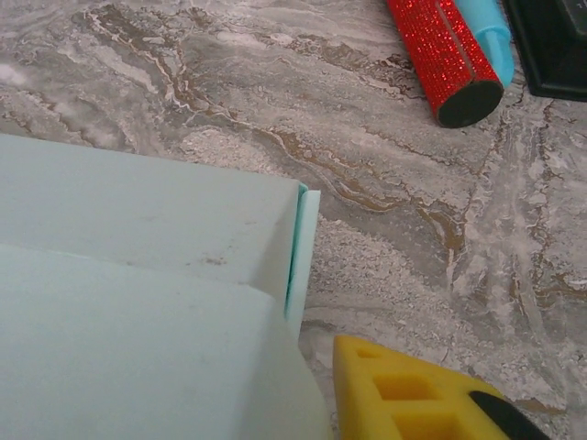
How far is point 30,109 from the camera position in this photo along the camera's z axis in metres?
0.22

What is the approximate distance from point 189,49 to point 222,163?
0.361 feet

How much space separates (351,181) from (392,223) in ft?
0.11

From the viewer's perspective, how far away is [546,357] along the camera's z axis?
156 millimetres

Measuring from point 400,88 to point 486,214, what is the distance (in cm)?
10.6

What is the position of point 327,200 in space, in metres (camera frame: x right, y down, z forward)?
(0.018, -0.011, 0.195)

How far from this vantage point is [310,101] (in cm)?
23.4

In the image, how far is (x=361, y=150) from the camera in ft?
0.70

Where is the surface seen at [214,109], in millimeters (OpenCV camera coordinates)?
(-51, -70, 227)

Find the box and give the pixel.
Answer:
[138,275]

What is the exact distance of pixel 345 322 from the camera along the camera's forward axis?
16.1 centimetres

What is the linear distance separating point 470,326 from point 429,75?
0.485ft

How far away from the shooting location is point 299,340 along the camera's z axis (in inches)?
6.16

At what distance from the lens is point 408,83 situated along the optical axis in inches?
9.73

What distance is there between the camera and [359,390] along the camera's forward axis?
0.07m

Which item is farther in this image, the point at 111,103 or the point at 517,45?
the point at 517,45

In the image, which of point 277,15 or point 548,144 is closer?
point 548,144

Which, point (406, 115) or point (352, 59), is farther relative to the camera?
point (352, 59)
